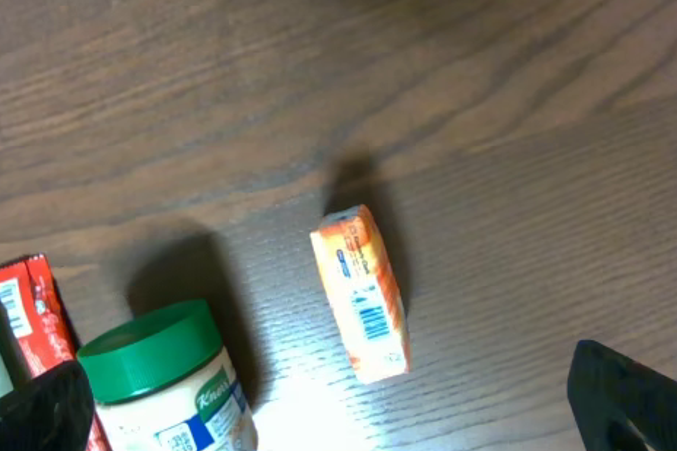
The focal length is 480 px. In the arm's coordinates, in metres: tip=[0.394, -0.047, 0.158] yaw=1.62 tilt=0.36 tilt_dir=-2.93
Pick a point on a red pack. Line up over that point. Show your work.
Red pack: at (22, 279)
Going straight down, the gripper lands at: (335, 280)
Offset right in the image: about -0.180 m
Offset up in the image: about -0.012 m
Image right, in the arm's axes = (cos(yaw), sin(yaw)) = (cos(1.62), sin(1.62)) = (-0.049, 0.999)
Image up, in the arm's axes = (-sin(yaw), cos(yaw)) = (-0.999, -0.049)
Move = offset right * image right + offset up * image up = -0.180 * (-0.049, 0.999) + (-0.012) * (-0.999, -0.049) = (0.021, -0.179) m
Target = tip + move = (0.394, -0.047) + (0.021, -0.179) = (0.415, -0.226) m
Length of the move = sqrt(0.021^2 + (-0.179)^2) = 0.180 m
Lined up to begin with (within 0.02 m)? 0.180 >= 0.02, so no
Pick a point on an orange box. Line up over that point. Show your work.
Orange box: at (353, 263)
Going straight down, the gripper lands at: (335, 280)
Offset right in the image: about 0.008 m
Offset up in the image: about 0.008 m
Image right, in the arm's axes = (cos(yaw), sin(yaw)) = (cos(1.62), sin(1.62)) = (-0.049, 0.999)
Image up, in the arm's axes = (-sin(yaw), cos(yaw)) = (-0.999, -0.049)
Move = offset right * image right + offset up * image up = 0.008 * (-0.049, 0.999) + 0.008 * (-0.999, -0.049) = (-0.008, 0.008) m
Target = tip + move = (0.394, -0.047) + (-0.008, 0.008) = (0.386, -0.039) m
Length of the move = sqrt((-0.008)^2 + 0.008^2) = 0.011 m
Lined up to begin with (within 0.02 m)? 0.011 < 0.02, so yes
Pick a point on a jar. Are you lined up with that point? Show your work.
Jar: at (171, 405)
Going straight down, the gripper lands at: (335, 280)
Offset right in the image: about -0.072 m
Offset up in the image: about -0.056 m
Image right, in the arm's axes = (cos(yaw), sin(yaw)) = (cos(1.62), sin(1.62)) = (-0.049, 0.999)
Image up, in the arm's axes = (-sin(yaw), cos(yaw)) = (-0.999, -0.049)
Move = offset right * image right + offset up * image up = -0.072 * (-0.049, 0.999) + (-0.056) * (-0.999, -0.049) = (0.059, -0.069) m
Target = tip + move = (0.394, -0.047) + (0.059, -0.069) = (0.453, -0.116) m
Length of the move = sqrt(0.059^2 + (-0.069)^2) = 0.091 m
Lined up (within 0.02 m)? 0.091 >= 0.02, so no
